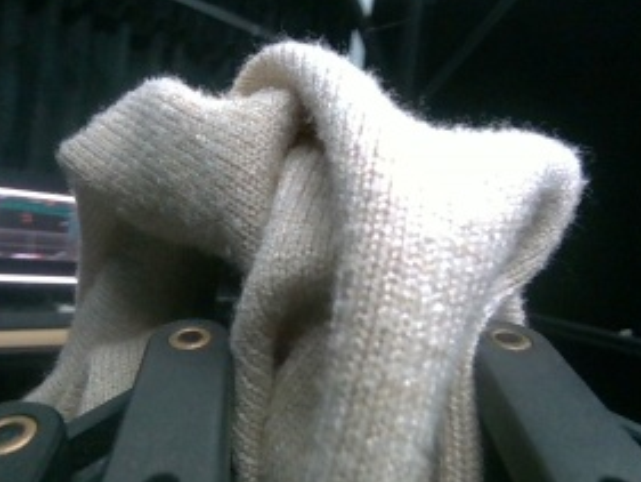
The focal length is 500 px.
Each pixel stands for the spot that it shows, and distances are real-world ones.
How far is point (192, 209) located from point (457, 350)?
47 mm

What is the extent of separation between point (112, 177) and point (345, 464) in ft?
0.20

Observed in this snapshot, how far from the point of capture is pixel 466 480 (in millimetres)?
70

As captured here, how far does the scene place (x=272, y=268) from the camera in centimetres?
7.4

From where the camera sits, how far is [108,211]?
0.09 m

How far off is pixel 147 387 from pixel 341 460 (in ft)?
0.09

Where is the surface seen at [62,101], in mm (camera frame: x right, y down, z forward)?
(-978, -529, 1791)

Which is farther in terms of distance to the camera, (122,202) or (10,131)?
(10,131)

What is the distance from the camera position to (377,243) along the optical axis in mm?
67

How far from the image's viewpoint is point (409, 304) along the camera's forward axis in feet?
0.22

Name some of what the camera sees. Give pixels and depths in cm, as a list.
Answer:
- lit monitor (21,227): 145.6 cm
- garment (361,231): 6.7 cm

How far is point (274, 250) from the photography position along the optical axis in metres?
0.07

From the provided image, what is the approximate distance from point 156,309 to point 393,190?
0.189ft

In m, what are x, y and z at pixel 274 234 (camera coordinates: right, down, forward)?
(-0.007, -0.001, 0.076)

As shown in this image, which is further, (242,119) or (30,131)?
(30,131)

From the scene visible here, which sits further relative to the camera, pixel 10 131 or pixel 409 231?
pixel 10 131

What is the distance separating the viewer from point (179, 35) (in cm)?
208.9

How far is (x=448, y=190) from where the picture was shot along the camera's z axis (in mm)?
71
